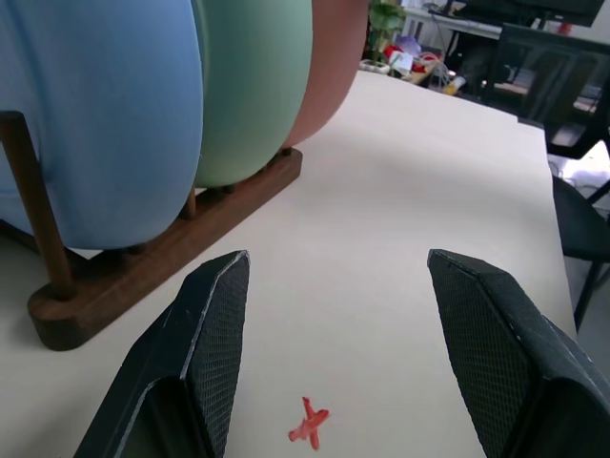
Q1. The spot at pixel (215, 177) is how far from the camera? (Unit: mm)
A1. Around 216 millimetres

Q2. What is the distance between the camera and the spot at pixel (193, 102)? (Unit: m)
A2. Around 0.118 metres

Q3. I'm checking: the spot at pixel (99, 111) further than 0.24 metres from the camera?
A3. No

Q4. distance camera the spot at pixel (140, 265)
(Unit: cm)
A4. Around 18.7 centimetres

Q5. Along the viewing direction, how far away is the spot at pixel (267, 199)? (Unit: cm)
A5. Around 28.1 centimetres

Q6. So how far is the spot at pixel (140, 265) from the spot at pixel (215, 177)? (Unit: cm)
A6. Around 6.4 centimetres

